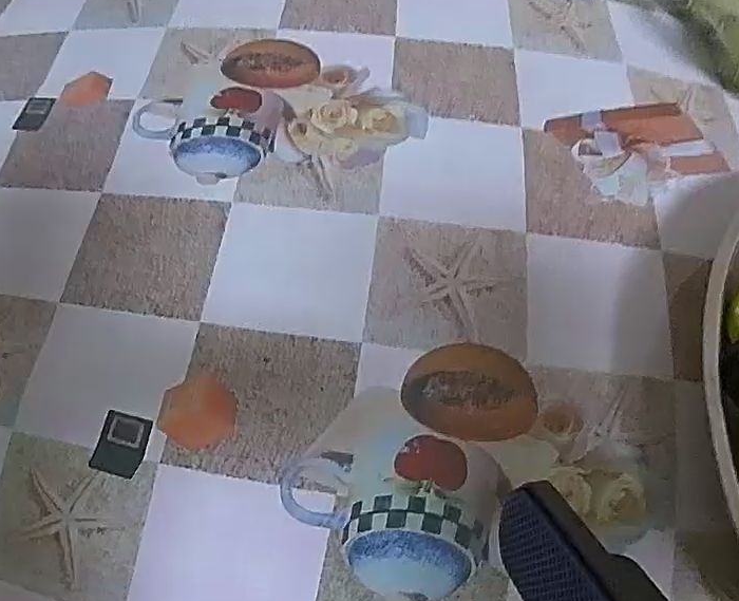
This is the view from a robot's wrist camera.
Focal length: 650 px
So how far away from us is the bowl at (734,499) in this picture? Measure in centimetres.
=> 19.3
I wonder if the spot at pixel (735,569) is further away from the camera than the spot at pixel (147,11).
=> no
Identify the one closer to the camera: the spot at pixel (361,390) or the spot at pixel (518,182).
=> spot at pixel (361,390)
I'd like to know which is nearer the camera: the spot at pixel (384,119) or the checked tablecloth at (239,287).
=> checked tablecloth at (239,287)
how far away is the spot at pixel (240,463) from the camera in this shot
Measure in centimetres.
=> 22.7
